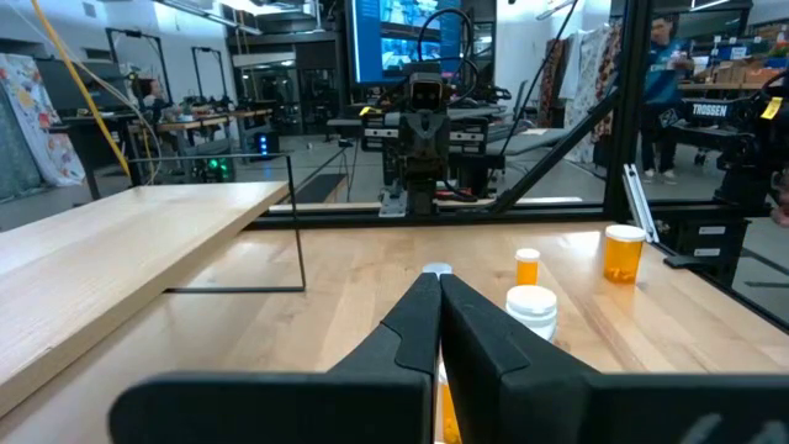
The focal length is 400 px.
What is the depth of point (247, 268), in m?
0.600
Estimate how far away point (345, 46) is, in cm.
134.2
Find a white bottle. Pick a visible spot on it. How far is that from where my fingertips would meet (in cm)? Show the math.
Where the fingertips would meet: at (434, 295), depth ~ 11.0 cm
White bottle: at (530, 307), depth ~ 30.8 cm
Ahead = object depth - fingertip depth = 30.8 - 11.0 = 19.8 cm
Right of the fingertips ~ 9.3 cm
Down from the fingertips ~ 4.4 cm
Total distance = sqrt(ahead**2 + right**2 + down**2) = sqrt(19.8**2 + 9.3**2 + 4.4**2) = 22.3 cm
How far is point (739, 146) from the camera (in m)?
0.706
